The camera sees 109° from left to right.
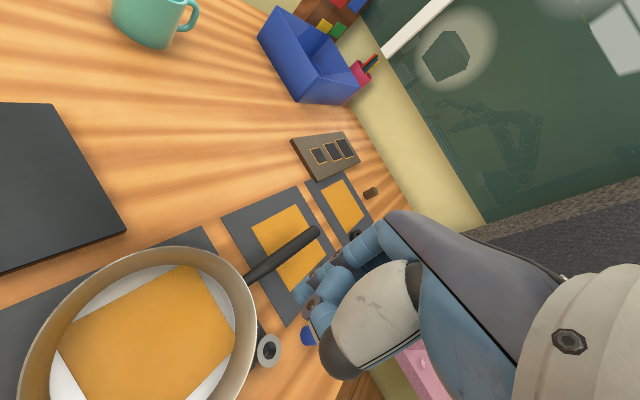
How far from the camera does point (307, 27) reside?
0.722m

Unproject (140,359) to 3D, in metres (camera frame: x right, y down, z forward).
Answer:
(-0.170, 0.151, 0.217)

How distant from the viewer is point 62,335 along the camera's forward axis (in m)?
0.191

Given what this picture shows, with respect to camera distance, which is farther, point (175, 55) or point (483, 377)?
point (175, 55)

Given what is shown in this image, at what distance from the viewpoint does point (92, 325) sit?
205 millimetres

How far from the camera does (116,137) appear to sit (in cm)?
28.9

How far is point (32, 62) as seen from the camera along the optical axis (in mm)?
261

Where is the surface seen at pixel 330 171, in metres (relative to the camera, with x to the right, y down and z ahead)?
(0.027, -0.074, 0.595)

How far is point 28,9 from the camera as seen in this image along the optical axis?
0.281m

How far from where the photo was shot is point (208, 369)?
25.0 cm

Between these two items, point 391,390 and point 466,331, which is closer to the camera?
point 466,331

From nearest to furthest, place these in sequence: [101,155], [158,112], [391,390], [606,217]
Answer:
[101,155] < [158,112] < [606,217] < [391,390]

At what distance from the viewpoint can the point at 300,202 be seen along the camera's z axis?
0.476 metres

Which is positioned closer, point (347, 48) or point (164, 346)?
point (164, 346)

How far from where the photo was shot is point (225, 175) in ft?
1.244

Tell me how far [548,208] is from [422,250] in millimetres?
883

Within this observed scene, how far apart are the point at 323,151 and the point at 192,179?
0.354m

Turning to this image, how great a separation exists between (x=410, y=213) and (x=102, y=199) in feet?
0.999

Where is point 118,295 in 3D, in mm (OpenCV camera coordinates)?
(-198, 94, 226)

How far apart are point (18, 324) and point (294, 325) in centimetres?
27.8

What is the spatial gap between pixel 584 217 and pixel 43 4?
1096 mm

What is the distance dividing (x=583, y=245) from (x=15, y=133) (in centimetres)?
105.4

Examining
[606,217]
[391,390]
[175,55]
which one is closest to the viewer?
[175,55]
